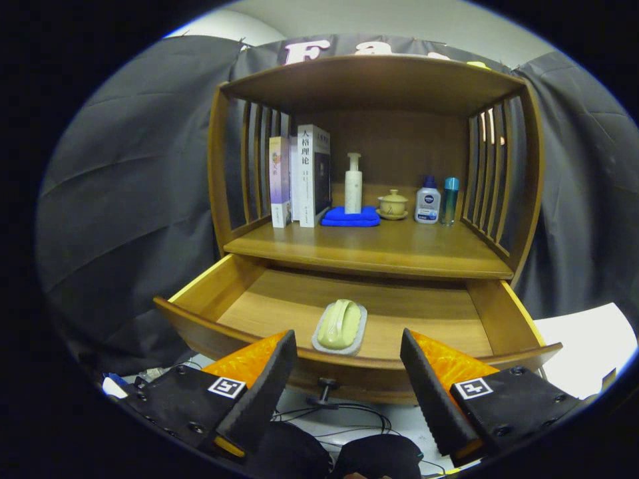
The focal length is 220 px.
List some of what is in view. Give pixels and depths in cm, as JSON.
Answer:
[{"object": "open drawer", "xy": [496, 318], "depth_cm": 24.1}, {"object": "shelf", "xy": [383, 251], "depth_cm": 35.5}]

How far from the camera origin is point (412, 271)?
297 mm

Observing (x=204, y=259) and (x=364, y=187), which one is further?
(x=204, y=259)

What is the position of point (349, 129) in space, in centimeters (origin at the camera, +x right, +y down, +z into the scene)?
(7.7, -38.3, 57.7)

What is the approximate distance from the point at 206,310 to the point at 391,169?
24.17 inches

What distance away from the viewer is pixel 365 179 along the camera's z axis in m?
0.621

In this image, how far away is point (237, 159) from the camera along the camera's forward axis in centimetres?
91.0

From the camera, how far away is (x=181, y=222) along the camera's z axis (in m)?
0.833

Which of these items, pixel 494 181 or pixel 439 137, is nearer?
pixel 494 181

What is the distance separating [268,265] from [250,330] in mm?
241

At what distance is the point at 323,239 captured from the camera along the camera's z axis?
427 mm

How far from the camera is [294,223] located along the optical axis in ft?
1.815

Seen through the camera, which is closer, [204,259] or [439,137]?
[439,137]

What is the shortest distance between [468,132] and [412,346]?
66.0 centimetres

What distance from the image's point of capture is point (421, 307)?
14.55 inches

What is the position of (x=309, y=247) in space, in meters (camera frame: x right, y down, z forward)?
(-0.019, 0.017, 0.389)

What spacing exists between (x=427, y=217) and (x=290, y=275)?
1.276ft

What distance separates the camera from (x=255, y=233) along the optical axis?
48.5 cm
